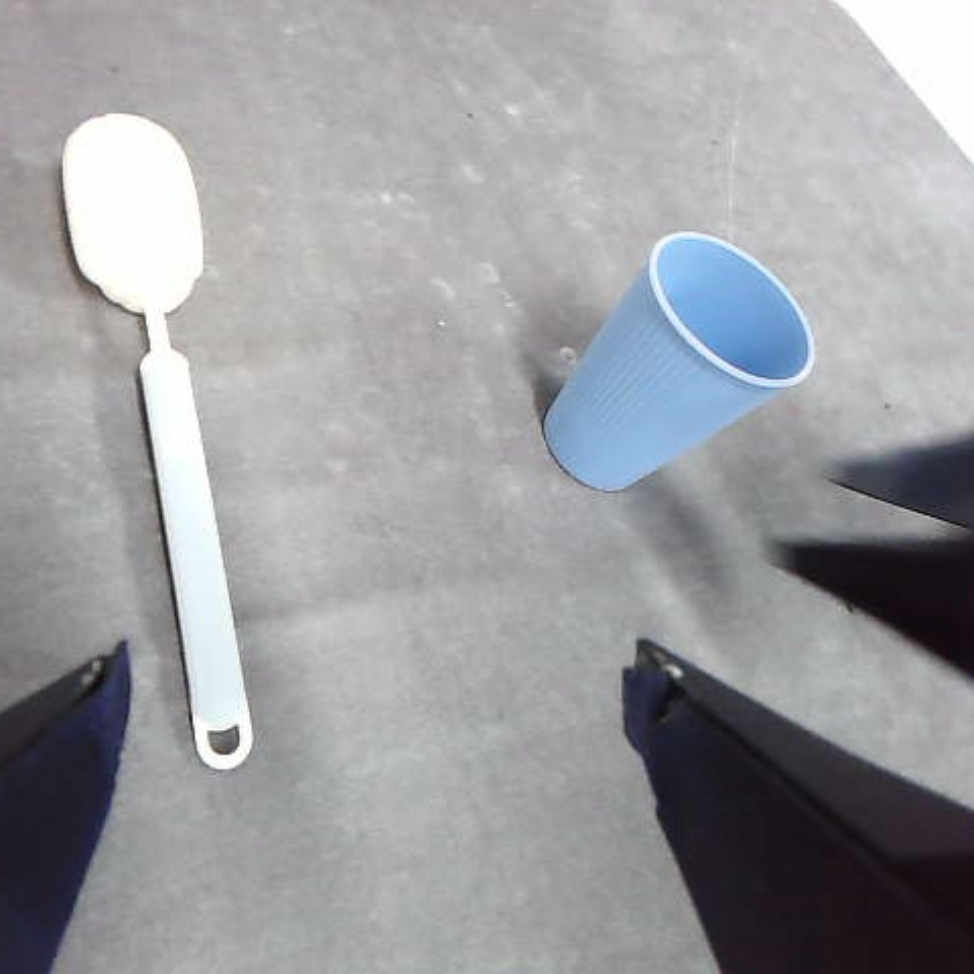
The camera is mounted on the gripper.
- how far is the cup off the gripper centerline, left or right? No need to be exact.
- right by 0.13 m
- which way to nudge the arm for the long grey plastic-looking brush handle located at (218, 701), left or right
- left
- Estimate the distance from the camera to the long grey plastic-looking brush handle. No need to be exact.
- around 0.31 m
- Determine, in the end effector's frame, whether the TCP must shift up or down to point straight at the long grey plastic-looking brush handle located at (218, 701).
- down
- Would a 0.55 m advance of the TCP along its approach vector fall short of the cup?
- nope
